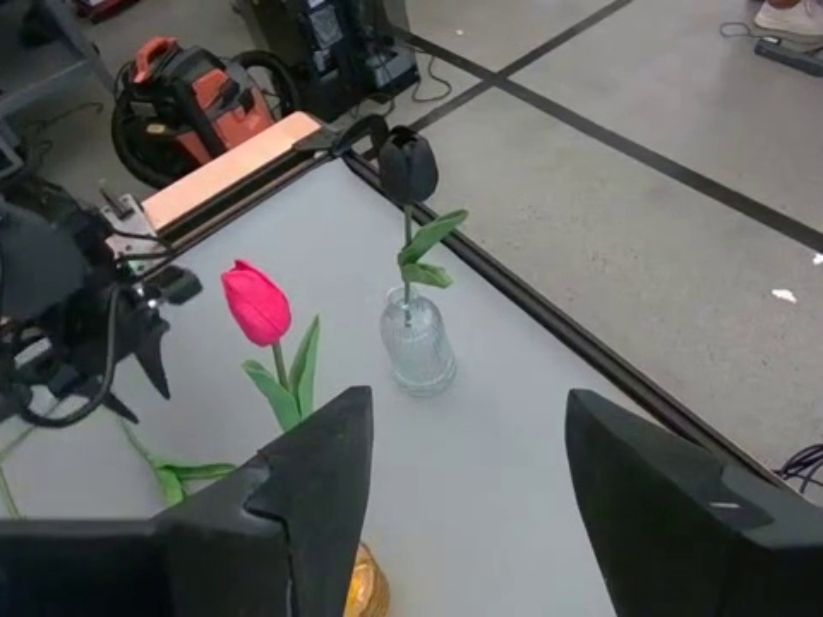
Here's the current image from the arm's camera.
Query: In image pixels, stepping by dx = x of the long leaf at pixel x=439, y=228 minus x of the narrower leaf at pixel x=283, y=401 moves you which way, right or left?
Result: right
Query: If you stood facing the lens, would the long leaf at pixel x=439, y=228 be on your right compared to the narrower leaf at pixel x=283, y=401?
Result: no
